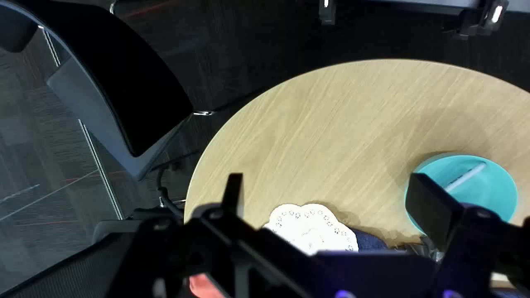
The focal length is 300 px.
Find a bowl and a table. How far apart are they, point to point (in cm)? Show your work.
Bowl: at (498, 196), depth ≈ 52.5 cm
Table: at (331, 120), depth ≈ 58.7 cm
Offset across the image ≈ 30.8 cm
Depth offset = 58.7 − 52.5 = 6.2 cm
Straight-line distance = √(offset across the image² + depth offset²) = √(30.8² + 6.2²) = 31.4 cm
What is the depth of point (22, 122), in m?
1.742
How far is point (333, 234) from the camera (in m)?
0.645
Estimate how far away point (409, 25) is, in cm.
114.6
